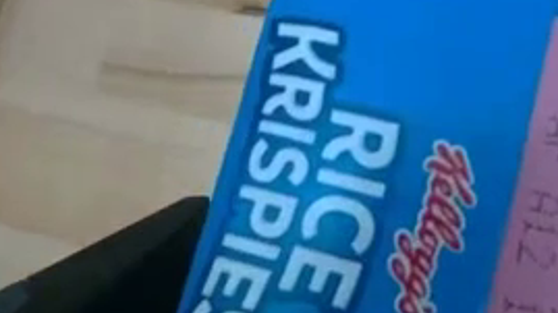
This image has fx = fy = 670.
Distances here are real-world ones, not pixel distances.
pixel column 137, row 264 to pixel column 305, row 272 straight line: 1 in
pixel column 144, row 289 to pixel column 187, row 7 straight line: 6 in
pixel column 519, row 104 to pixel column 171, row 291 straight line: 2 in
distant one of pixel column 519, row 104, pixel column 171, row 291: Pixel column 171, row 291
farther from viewpoint pixel column 144, row 289 vs pixel column 187, row 7: Pixel column 187, row 7
